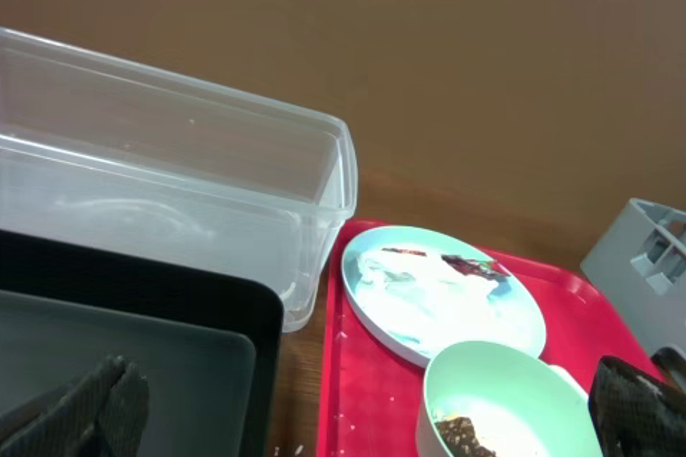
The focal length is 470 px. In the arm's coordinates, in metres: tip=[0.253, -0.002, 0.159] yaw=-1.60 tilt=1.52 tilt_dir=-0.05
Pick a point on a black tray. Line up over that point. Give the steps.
Black tray: at (3, 343)
Where the gripper would land: below the image
Error right in the image ≈ -0.162 m
Error up in the image ≈ 0.125 m
Image right, in the arm's axes = (cos(yaw), sin(yaw)) = (cos(-1.60), sin(-1.60)) = (-0.029, -1.000)
Image up, in the arm's axes = (-sin(yaw), cos(yaw)) = (1.000, -0.029)
Move = error right * image right + error up * image up = -0.162 * (-0.029, -1.000) + 0.125 * (1.000, -0.029) = (0.130, 0.158) m
Target = tip + move = (0.253, -0.002) + (0.130, 0.158) = (0.383, 0.156) m
Distance to move = sqrt(0.130^2 + 0.158^2) = 0.205 m
Lined up before moving (within 0.02 m)? 0.205 >= 0.02, so no
